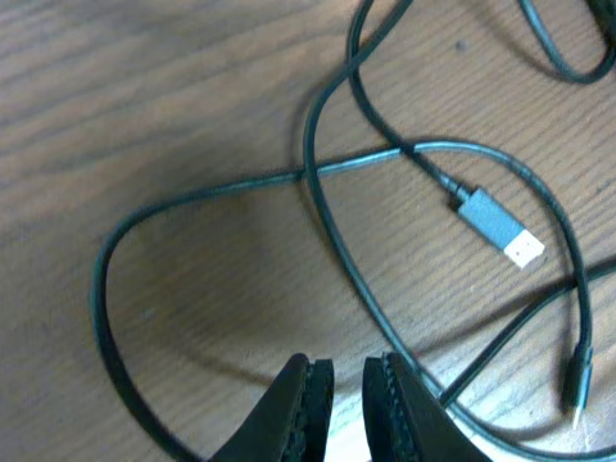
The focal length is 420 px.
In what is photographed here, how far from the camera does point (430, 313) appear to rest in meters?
0.169

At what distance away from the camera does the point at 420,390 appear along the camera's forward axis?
0.071 meters

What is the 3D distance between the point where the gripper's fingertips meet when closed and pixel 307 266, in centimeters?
8.0

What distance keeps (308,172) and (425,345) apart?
8.6 cm

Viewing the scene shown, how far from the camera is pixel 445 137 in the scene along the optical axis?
18.3 centimetres

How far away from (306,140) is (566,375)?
0.149 metres

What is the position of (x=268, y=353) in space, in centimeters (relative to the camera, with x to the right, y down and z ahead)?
(-1.5, 4.8, 16.6)

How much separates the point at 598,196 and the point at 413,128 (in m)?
0.091

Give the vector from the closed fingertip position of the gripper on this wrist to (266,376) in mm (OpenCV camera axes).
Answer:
(-24, 23, 69)

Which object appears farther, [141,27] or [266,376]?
[141,27]

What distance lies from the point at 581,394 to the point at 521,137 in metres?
0.114

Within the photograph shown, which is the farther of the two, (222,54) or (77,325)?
(222,54)

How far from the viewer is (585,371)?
163 mm

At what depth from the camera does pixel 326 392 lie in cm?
9.2

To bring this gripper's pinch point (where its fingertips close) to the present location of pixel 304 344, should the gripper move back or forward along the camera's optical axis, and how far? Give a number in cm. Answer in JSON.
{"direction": "forward", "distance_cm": 7.2}

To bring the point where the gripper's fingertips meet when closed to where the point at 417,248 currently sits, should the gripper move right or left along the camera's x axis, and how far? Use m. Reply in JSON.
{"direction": "right", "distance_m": 0.039}

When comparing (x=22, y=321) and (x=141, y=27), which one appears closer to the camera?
(x=22, y=321)

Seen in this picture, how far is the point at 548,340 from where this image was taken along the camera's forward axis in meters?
0.168

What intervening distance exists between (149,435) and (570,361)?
0.562 feet

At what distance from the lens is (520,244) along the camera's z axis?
0.570 feet

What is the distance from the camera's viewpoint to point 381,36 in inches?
7.51

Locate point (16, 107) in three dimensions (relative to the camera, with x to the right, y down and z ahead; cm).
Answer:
(-12.0, -5.1, 18.2)

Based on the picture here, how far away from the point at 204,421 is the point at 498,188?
0.155m

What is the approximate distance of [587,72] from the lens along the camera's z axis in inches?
7.51

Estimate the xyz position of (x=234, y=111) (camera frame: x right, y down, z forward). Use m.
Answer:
(-0.031, -0.052, 0.184)
